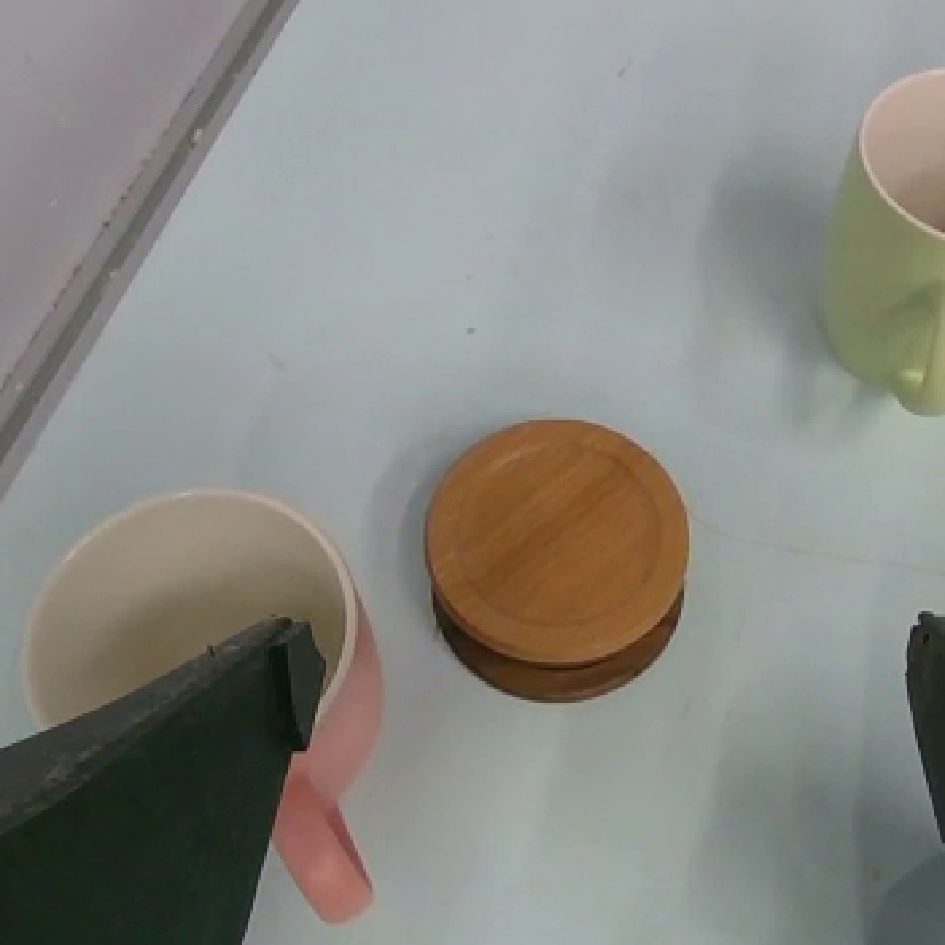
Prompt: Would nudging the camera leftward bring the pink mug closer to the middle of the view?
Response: yes

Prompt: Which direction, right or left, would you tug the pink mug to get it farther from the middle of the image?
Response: left

